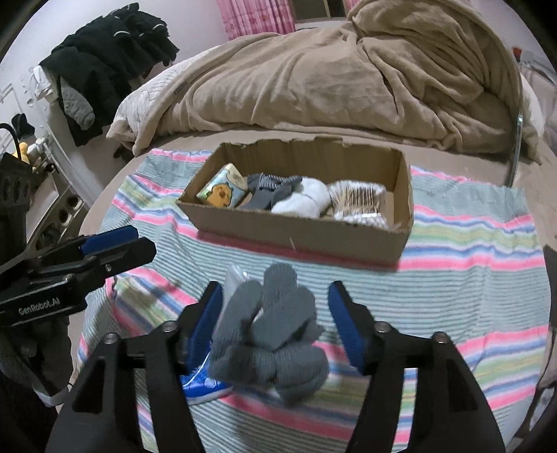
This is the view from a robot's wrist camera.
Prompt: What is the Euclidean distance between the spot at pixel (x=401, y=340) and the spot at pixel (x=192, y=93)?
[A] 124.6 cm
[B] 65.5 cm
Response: B

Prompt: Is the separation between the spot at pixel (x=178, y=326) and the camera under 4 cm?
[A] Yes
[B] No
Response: B

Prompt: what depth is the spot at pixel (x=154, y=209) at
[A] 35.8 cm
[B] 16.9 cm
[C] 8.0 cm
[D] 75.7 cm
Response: A

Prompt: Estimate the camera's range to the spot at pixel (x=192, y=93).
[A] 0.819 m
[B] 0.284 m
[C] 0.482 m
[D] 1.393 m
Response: C

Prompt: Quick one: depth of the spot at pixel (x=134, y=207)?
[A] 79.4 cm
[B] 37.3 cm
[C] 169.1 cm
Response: B

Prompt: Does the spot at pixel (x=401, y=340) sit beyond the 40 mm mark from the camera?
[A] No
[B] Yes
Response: B

